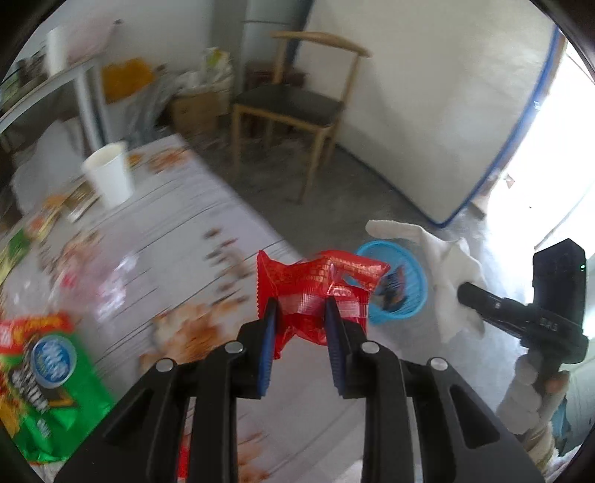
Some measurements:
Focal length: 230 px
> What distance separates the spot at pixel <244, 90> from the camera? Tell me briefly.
1214mm or so.
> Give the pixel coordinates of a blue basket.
<405, 297>
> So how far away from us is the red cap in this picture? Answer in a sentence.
This photo doesn't show any red cap.
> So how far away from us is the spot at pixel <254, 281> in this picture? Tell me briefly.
242mm or so.
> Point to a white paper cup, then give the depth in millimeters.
<108, 178>, 228mm
